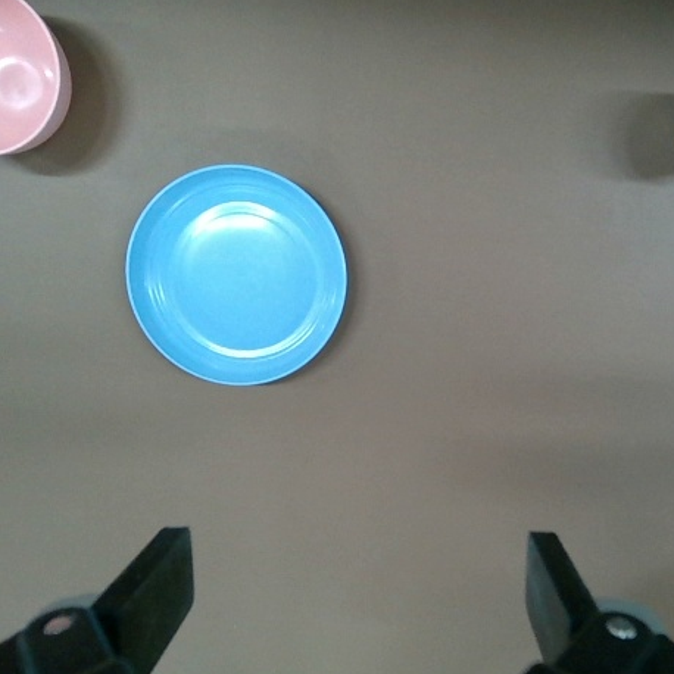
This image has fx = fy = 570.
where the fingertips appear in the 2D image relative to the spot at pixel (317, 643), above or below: above
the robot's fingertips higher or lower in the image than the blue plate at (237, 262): lower
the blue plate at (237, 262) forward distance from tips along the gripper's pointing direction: 37.9 centimeters
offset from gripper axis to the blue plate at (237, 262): 13.9 centimeters to the left, 8.7 centimeters up
